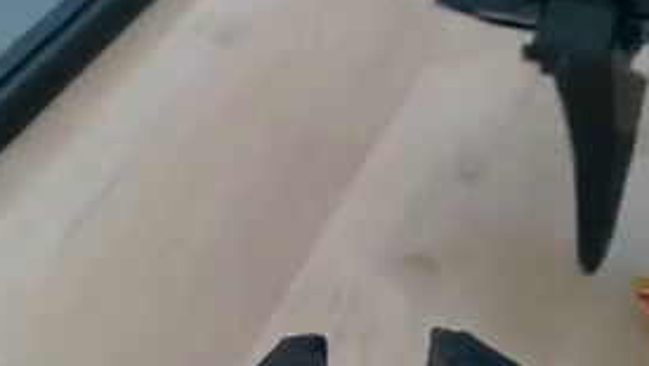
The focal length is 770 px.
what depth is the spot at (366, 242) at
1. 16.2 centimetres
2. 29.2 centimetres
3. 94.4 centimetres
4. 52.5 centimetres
2
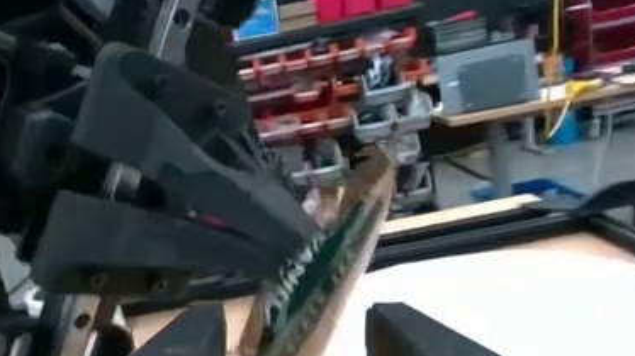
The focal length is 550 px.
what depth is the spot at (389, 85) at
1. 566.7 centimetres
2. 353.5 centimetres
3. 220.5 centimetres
3
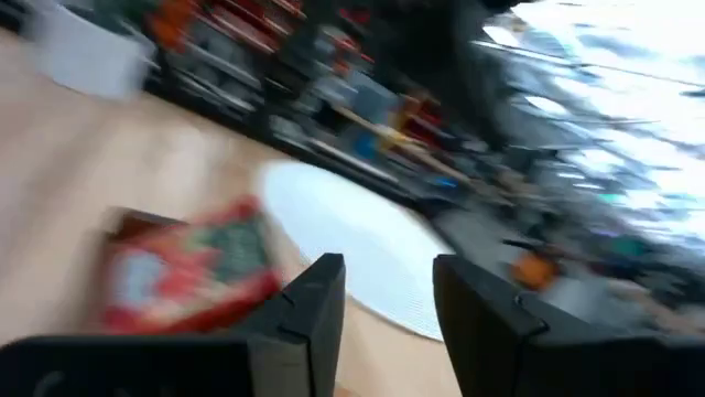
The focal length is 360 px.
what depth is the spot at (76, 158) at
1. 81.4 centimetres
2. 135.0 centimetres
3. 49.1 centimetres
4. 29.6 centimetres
4
